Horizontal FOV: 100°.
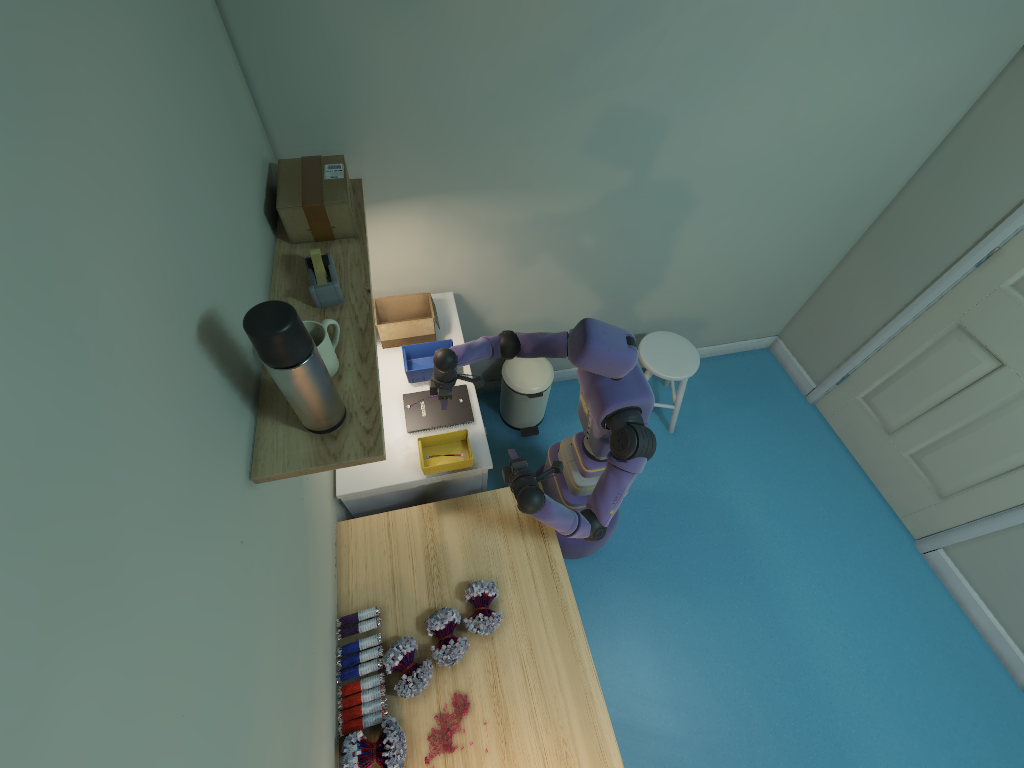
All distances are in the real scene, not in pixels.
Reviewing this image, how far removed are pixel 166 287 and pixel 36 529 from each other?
34.6cm

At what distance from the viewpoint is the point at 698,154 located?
1508 millimetres

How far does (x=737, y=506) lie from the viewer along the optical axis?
2109 millimetres

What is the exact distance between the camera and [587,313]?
206.6 cm

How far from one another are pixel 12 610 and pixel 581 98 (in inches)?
58.79

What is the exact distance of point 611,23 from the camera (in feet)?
3.710

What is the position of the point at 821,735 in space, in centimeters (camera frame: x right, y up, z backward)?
(115.6, -131.3, -161.1)

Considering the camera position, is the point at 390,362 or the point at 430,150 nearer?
the point at 430,150

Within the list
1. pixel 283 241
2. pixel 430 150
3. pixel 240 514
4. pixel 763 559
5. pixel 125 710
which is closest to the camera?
pixel 125 710

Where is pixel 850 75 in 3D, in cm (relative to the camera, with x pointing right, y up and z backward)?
(110.2, 100.5, -140.4)

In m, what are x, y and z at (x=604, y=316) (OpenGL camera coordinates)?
(0.454, 0.331, -2.115)

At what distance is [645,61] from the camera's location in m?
1.225

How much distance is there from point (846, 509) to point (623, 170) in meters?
1.971

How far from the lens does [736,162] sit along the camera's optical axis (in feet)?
5.157

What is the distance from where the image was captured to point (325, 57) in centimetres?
104.8

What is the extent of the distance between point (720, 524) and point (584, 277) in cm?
133.0

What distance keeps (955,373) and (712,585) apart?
4.425ft

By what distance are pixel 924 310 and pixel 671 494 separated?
1349mm

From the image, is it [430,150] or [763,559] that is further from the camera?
[763,559]

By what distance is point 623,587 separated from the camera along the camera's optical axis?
6.114 feet

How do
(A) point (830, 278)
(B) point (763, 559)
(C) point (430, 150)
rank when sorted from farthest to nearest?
(A) point (830, 278), (B) point (763, 559), (C) point (430, 150)

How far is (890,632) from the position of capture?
1.828 meters

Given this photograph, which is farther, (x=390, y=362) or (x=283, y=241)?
(x=390, y=362)
